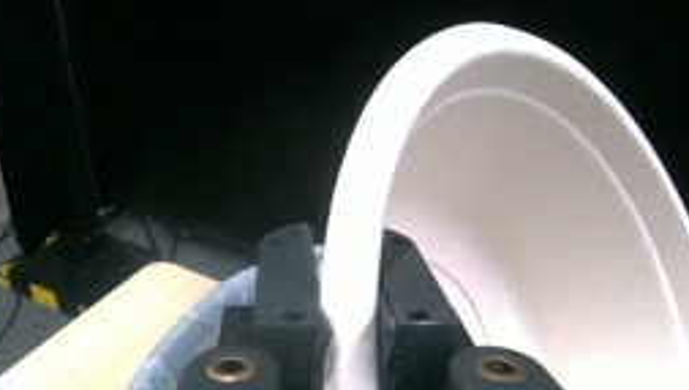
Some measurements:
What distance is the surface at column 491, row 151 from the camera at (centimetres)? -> I'd estimate 19.3 cm.
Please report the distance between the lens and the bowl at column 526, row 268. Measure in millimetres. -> 207 mm from the camera.
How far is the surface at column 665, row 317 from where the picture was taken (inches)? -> Approximately 7.9 in.
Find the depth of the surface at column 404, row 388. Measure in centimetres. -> Somewhere near 7.9 cm.
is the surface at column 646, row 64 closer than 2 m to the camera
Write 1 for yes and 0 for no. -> 1
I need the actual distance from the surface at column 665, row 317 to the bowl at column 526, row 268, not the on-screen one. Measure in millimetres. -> It comes to 45 mm.
